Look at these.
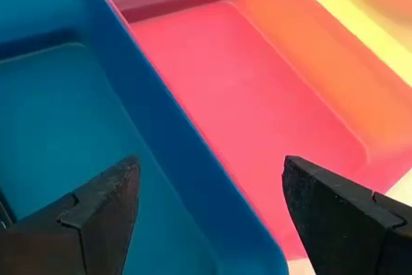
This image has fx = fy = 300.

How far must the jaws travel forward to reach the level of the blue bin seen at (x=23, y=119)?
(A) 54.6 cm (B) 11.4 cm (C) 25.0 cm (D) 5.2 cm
(B) 11.4 cm

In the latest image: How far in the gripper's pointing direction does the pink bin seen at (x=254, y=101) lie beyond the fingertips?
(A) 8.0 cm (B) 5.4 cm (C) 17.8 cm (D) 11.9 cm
(C) 17.8 cm

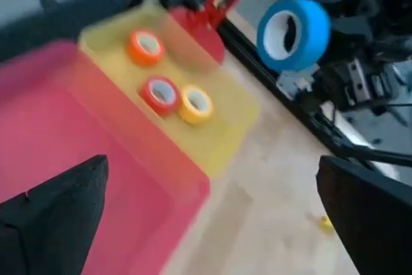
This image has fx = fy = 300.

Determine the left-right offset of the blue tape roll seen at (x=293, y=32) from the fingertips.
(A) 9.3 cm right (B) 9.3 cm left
(A) 9.3 cm right

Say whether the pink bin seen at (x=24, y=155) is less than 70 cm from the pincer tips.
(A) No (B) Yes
(B) Yes

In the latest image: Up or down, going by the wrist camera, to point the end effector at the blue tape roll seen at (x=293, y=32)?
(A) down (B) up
(B) up

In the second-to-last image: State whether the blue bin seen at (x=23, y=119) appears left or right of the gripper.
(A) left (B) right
(A) left

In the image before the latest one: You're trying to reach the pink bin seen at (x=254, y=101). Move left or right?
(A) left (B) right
(B) right

